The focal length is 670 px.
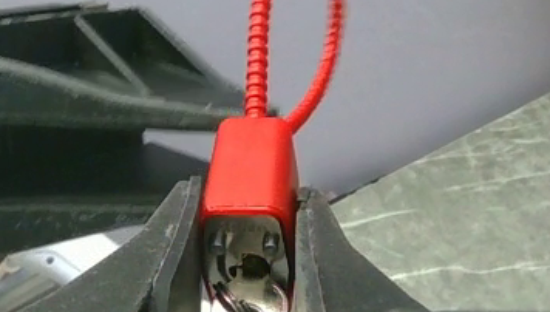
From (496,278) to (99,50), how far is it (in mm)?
489

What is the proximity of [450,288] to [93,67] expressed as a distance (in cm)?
48.5

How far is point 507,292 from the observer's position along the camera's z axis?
58.7 cm

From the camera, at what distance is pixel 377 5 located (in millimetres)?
670

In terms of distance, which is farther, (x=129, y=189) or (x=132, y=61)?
(x=132, y=61)

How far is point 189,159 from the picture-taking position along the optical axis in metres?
0.218

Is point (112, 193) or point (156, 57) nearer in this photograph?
point (112, 193)

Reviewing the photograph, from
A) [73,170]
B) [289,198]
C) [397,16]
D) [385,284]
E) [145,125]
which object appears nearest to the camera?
[385,284]

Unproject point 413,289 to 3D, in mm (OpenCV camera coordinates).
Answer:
(130, 125, 641)

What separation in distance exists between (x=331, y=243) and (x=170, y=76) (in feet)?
0.382

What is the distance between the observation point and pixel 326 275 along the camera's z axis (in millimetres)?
92

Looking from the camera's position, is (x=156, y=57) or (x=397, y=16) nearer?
(x=156, y=57)

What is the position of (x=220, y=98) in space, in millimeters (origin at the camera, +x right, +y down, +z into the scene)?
(-16, -17, 189)

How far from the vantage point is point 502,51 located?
715mm

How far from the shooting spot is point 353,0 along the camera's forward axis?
0.665 meters

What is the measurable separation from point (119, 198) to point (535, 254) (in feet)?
1.614

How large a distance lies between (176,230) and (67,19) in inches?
5.11

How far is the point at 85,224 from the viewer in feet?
0.653

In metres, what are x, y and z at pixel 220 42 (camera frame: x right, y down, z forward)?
(-0.056, -0.116, 0.677)

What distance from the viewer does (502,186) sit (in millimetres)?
665

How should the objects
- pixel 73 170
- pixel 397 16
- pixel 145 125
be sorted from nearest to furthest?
pixel 145 125
pixel 73 170
pixel 397 16

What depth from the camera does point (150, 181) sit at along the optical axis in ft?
0.673

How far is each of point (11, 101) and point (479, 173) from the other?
0.581 meters
